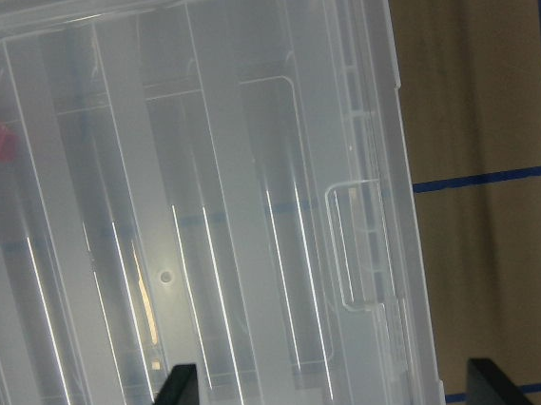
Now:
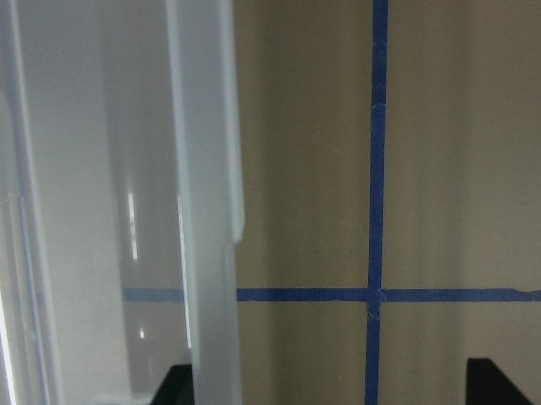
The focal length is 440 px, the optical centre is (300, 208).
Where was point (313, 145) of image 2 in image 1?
[504, 68]
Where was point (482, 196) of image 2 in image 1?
out of view
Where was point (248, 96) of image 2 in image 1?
[457, 41]
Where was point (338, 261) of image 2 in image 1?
[529, 148]
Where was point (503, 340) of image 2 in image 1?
out of view
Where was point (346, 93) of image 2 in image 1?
[523, 29]
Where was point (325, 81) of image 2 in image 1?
[508, 23]
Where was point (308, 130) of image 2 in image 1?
[500, 58]
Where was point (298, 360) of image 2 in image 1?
[507, 224]
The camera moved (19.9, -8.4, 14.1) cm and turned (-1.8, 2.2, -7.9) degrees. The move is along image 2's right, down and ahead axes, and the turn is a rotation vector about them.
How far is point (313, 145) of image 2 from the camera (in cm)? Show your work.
Same point in image 1: (504, 68)
Lens distortion: small
Without the rotation = (504, 68) rotated by (1.8, -2.2, 7.9) degrees = (504, 83)
Disparity in x = 504 − 313 = 191 px
Pixels from centre = 504 − 300 = 204 px
Depth = (focal length × move right − pixels from centre × move ahead) ÷ disparity = (440 × 19.9 − 204 × 14.1) ÷ 191 = (8756 − 2876.4) ÷ 191 = 5879.6 ÷ 191 = 30.8 cm
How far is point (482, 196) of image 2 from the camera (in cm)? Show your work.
Same point in image 1: out of view, so can't triangulate
Depth by eye ≈ 31.0 cm
